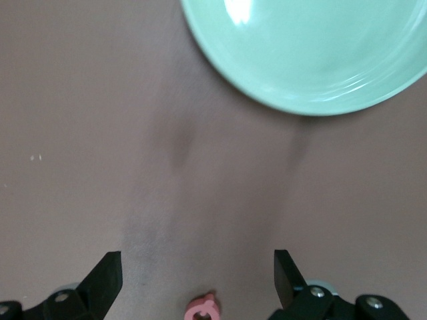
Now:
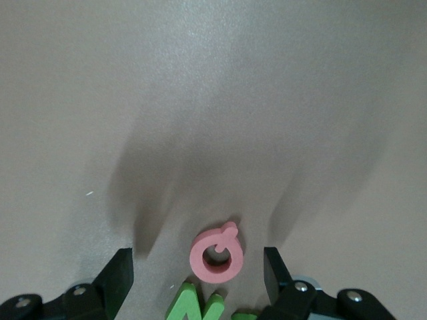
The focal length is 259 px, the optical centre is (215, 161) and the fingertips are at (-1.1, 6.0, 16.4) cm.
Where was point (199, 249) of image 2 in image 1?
[190, 313]
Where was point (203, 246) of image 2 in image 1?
[192, 312]
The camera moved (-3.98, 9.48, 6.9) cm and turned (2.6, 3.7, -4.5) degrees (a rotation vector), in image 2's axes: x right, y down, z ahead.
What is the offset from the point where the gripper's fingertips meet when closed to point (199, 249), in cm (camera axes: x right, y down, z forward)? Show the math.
Match in image 1: (190, 313)
Lens distortion: small
Without the rotation = (190, 313) rotated by (-2.6, -3.7, 4.5) degrees = (159, 328)
Disparity in y = 328 - 249 = 79 px
Pixels from centre = 328 - 161 = 167 px
Depth = (focal length × move down - pixels from centre × move ahead) / disparity = (259 × 9.48 - 167 × 6.9) / 79 = (2455.32 - 1152.3) / 79 = 1303.02 / 79 = 16.5 cm
Right of the camera = (x - centre x) × depth / focal length = (199 - 215) × 16.5 / 259 = -1.0 cm
Down from the camera = (y - centre y) × depth / focal length = (249 - 161) × 16.5 / 259 = 5.6 cm
Offset = (right, down, depth) - fingertips = (-1.0, 5.6, 16.5) - (-1.1, 6.0, 16.4) = (0.1, -0.4, 0.1) cm
Would closing now pinch that exact spot? yes
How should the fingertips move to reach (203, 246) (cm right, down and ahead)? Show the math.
Match in image 1: (192, 312)
Lens distortion: small
Without the rotation = (192, 312) rotated by (-2.6, -3.7, 4.5) degrees = (161, 327)
Disparity in y = 327 - 246 = 81 px
Pixels from centre = 327 - 161 = 166 px
Depth = (focal length × move down - pixels from centre × move ahead) / disparity = (259 × 9.48 - 166 × 6.9) / 81 = (2455.32 - 1145.4) / 81 = 1309.92 / 81 = 16.2 cm
Right of the camera = (x - centre x) × depth / focal length = (203 - 215) × 16.2 / 259 = -0.8 cm
Down from the camera = (y - centre y) × depth / focal length = (246 - 161) × 16.2 / 259 = 5.3 cm
Offset = (right, down, depth) - fingertips = (-0.8, 5.3, 16.2) - (-1.1, 6.0, 16.4) = (0.3, -0.7, -0.2) cm
Would closing now pinch that exact spot? yes
